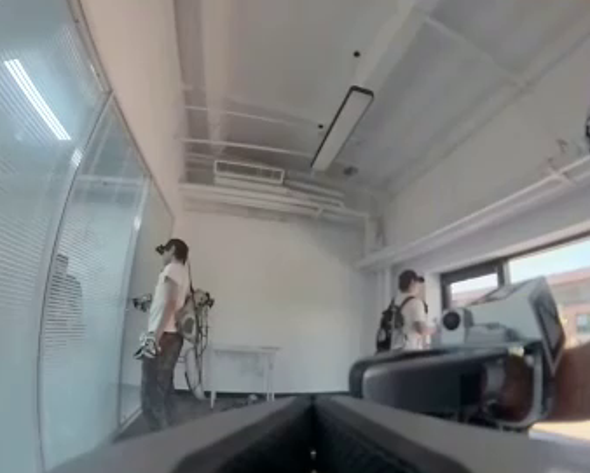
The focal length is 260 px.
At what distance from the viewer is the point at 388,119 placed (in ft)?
11.118

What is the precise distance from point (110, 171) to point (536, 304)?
7.264 ft

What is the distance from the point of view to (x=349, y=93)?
227.2 centimetres

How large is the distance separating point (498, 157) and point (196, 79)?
12.580 ft

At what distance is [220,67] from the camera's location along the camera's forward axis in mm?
2784

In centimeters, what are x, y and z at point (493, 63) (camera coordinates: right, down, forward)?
(222.8, -204.1, 234.5)

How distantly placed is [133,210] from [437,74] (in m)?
3.534

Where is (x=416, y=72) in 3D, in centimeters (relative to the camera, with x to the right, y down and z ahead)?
(138.5, -193.5, 269.5)

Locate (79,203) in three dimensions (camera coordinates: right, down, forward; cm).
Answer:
(-127.0, -22.5, 131.7)

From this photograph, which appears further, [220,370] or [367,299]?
[367,299]

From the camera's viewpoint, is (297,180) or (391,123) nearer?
(391,123)

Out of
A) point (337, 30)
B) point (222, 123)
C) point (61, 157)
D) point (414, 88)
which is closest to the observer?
point (61, 157)

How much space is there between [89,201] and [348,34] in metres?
2.787

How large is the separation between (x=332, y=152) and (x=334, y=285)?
2181 millimetres

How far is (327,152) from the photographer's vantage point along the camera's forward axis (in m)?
3.161

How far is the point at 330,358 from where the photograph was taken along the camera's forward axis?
151.19 inches

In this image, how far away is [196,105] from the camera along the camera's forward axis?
337.0 cm

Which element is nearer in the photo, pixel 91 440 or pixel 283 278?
pixel 91 440

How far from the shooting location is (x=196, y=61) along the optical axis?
277.9 cm

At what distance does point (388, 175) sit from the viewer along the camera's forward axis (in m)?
4.508

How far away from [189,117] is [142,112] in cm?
158.1

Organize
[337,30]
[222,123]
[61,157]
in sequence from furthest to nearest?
[222,123]
[337,30]
[61,157]

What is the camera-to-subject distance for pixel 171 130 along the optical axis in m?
3.062
